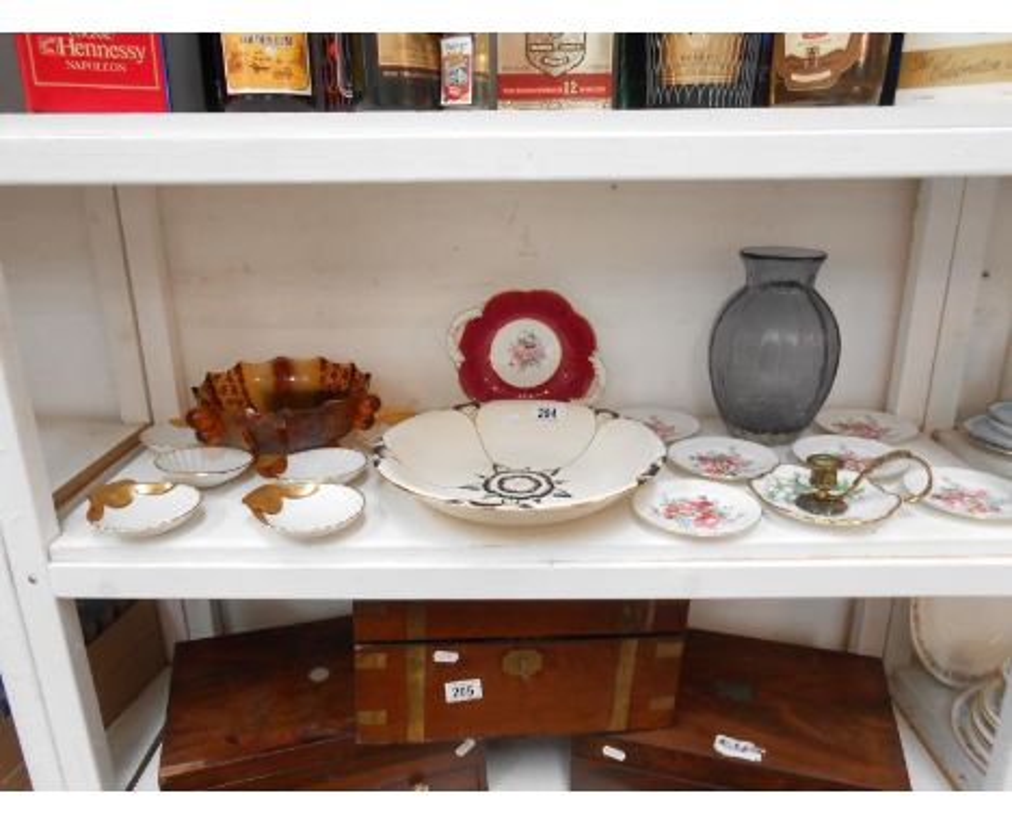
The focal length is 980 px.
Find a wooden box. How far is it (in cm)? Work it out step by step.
Location: (515, 667)
Opposite edges: (355, 675), (680, 658)
Size in the image = sqrt((680 - 355)**2 + (675 - 658)**2) = 325 px
Real size ~ 33.9 cm
Depth = focal length * real size / size in the image = 980 * 33.9 / 325 = 102.2 cm
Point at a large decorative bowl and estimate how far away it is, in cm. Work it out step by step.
Location: (520, 461)
Opposite edges: (377, 461), (662, 459)
Size in the image = sqrt((662 - 377)**2 + (461 - 459)**2) = 285 px
Real size ~ 30.3 cm
Depth = focal length * real size / size in the image = 980 * 30.3 / 285 = 104.2 cm
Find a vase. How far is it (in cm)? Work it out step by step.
Location: (775, 347)
Opposite edges: (762, 442), (786, 247)
Size in the image = sqrt((786 - 762)**2 + (442 - 247)**2) = 196 px
Real size ~ 21.8 cm
Depth = focal length * real size / size in the image = 980 * 21.8 / 196 = 109.0 cm
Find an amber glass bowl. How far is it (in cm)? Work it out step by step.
Location: (282, 405)
Opposite edges: (187, 414), (377, 398)
Size in the image = sqrt((377 - 187)**2 + (414 - 398)**2) = 191 px
Real size ~ 21.3 cm
Depth = focal length * real size / size in the image = 980 * 21.3 / 191 = 109.3 cm
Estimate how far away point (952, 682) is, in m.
1.240
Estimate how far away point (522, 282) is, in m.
1.165
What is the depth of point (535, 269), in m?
1.159
